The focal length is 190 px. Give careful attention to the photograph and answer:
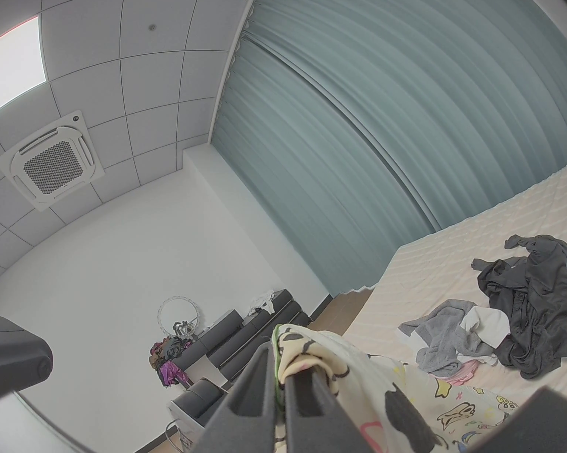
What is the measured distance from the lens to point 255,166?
2.30m

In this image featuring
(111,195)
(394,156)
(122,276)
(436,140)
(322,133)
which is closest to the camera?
(436,140)

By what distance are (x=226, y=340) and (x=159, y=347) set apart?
0.71m

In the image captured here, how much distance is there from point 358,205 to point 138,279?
8.177 ft

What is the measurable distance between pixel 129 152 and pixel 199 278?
174.6 cm

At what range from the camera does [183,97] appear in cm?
175.4

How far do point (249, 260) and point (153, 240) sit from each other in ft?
4.21

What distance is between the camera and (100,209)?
6.310ft

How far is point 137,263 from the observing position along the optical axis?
1.89 meters

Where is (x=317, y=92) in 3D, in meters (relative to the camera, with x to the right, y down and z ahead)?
(0.282, -1.081, 1.368)

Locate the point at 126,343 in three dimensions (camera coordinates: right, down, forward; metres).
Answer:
(-1.718, 1.247, 1.447)

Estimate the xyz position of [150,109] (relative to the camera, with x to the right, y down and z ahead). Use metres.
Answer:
(-1.369, -1.262, 1.569)

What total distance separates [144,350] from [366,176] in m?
2.79

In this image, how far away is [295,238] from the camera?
2.44m

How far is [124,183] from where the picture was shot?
2047 mm

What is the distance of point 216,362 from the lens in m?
1.54

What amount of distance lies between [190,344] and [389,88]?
2706 millimetres

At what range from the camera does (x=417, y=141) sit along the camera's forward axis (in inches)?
42.88

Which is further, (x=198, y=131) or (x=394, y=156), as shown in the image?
(x=198, y=131)

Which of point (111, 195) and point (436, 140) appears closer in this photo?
point (436, 140)

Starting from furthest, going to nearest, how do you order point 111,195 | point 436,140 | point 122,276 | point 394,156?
point 111,195, point 122,276, point 394,156, point 436,140

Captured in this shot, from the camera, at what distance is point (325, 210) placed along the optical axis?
1903mm

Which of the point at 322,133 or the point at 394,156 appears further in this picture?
the point at 322,133
